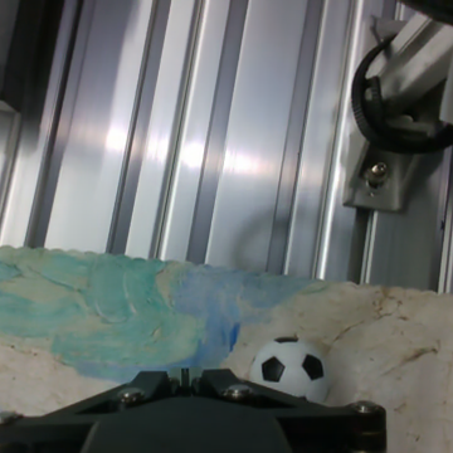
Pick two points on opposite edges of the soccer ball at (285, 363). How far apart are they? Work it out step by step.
True span ≈ 3.1 cm
Endpoints: (257, 354), (327, 377)
Apparent span = √((327 - 257)² + (377 - 354)²) = 74 px
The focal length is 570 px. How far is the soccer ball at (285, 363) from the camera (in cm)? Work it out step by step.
Distance = focal length × true span / apparent span = 570 × 3.1 / 74 = 23.9 cm
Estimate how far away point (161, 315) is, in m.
0.27
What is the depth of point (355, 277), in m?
0.28
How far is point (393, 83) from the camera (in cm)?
22.9
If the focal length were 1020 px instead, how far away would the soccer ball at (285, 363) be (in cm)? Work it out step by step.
Distance = focal length × true span / apparent span = 1020 × 3.1 / 74 = 42.7 cm
